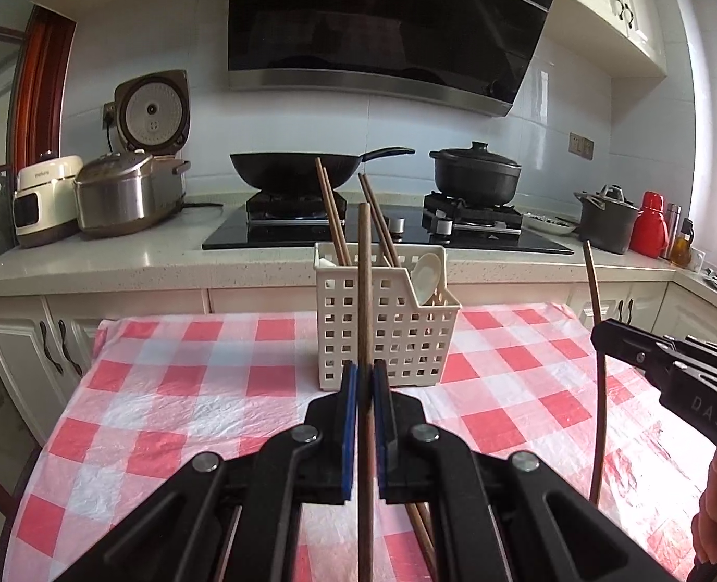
Would the spot at (x=349, y=255) be more than 60 cm from the camera in this shot? Format: JSON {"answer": false}
Tell me which of the spot at (x=187, y=361) and the spot at (x=499, y=216) sits nearer to the lens. Format: JSON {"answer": "spot at (x=187, y=361)"}
At what distance from the camera does the spot at (x=298, y=486) appear, in centimetres? Roughly is fine. Format: JSON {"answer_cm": 7}
For this image, determine the depth of the spot at (x=384, y=16). I need it in centimetres. Roughly is fine. Format: JSON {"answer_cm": 63}
